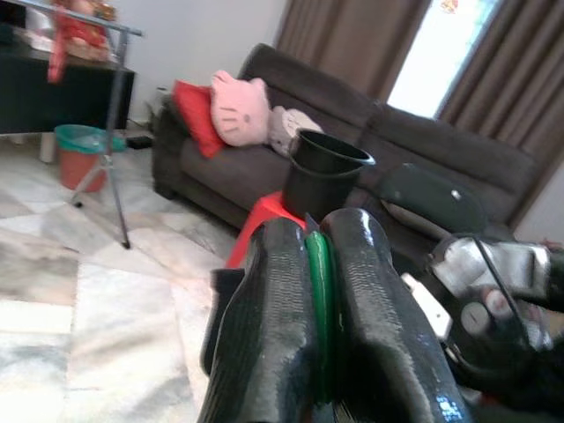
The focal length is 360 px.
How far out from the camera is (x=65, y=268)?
1223mm

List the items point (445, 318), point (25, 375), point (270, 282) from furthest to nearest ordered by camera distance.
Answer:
point (25, 375) > point (445, 318) > point (270, 282)

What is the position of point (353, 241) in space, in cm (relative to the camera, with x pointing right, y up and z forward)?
(1.4, -0.6, 7.7)

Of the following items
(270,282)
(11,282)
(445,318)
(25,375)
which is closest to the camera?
(270,282)

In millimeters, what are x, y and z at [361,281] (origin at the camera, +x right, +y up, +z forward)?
(14, -13, 66)

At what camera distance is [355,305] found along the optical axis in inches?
2.44

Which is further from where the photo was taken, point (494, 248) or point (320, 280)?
point (494, 248)

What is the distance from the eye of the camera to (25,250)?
1.230m

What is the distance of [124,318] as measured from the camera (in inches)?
44.65

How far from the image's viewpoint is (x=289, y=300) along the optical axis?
0.063 metres

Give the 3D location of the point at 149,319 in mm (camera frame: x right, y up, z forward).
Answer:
(-452, -356, 1171)

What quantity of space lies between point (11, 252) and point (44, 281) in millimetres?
183

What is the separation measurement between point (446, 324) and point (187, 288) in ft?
3.702

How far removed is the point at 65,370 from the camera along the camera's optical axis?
0.935m

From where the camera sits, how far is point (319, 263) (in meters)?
0.075

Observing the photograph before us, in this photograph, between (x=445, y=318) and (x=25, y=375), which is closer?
(x=445, y=318)

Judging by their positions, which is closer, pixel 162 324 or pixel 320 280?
pixel 320 280

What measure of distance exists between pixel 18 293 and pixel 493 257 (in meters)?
1.261

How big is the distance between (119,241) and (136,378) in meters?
0.635

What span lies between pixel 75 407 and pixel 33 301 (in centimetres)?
37.8

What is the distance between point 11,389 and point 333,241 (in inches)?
43.71

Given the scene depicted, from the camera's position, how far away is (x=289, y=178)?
4.333 ft

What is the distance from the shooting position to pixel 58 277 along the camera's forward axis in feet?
3.867
